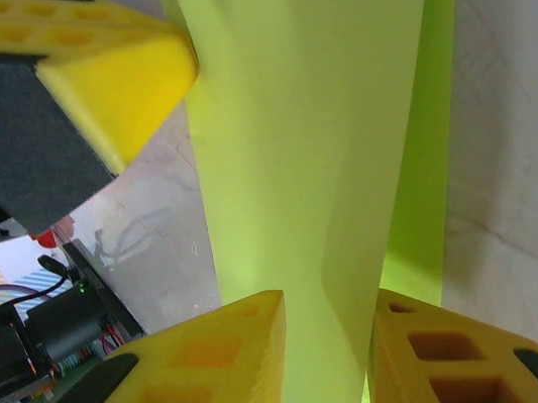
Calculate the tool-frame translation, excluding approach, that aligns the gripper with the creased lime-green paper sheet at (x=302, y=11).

left 0.5 centimeters and up 6.4 centimeters

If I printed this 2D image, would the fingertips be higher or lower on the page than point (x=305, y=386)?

higher

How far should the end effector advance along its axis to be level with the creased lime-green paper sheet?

around 2.2 centimeters

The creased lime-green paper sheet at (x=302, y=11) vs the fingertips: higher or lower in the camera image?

higher

